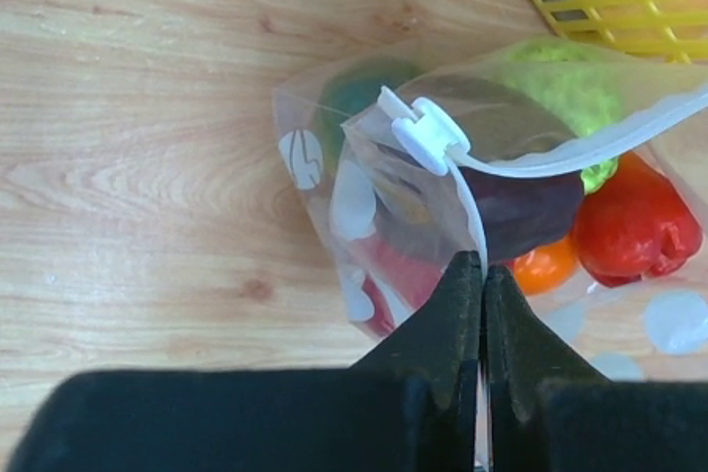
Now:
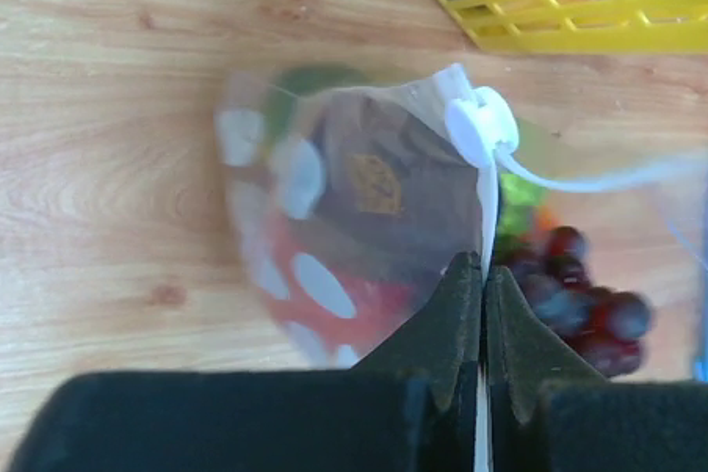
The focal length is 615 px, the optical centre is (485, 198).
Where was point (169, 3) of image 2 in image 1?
[288, 8]
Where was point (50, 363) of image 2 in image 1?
[147, 341]
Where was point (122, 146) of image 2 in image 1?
[232, 143]
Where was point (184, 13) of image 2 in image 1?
[300, 18]
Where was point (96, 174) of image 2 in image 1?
[205, 168]
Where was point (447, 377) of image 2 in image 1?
on the gripper
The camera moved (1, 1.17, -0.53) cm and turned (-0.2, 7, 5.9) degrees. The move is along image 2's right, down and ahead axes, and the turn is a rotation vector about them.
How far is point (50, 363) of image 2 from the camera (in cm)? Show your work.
Same point in image 1: (147, 341)
Lens distortion: too large to triangulate
Depth by eye ≈ 29.7 cm
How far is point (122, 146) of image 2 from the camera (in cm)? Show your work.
Same point in image 1: (232, 143)
Lens distortion: small
With the camera's turn undone = (232, 143) rotated by (0.2, -7, -5.9) degrees = (134, 169)
Parallax in y = 169 - 146 = 23 px
Pixels from centre = 169 - 198 = -29 px
Depth = (focal length × move down - pixels from centre × move ahead) / parallax = (615 × 1.17 - (-29) × (-0.53)) / 23 = (719.55 - 15.37) / 23 = 704.18 / 23 = 30.6 cm
